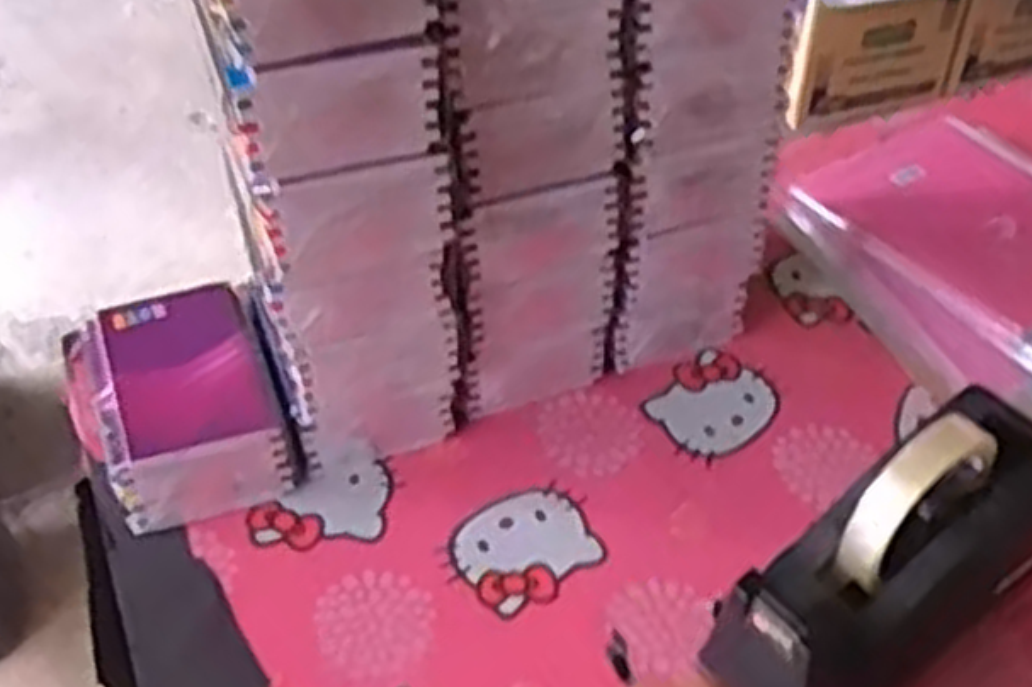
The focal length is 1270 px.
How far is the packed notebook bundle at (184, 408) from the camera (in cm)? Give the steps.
Edge pixels: (141, 300), (213, 518)
True size ≈ 13.4 cm
Size in pixels = √((213 − 141)² + (518 − 300)²) = 230 px
Distance = focal length × true size / size in pixels = 1270 × 13.4 / 230 = 74.0 cm
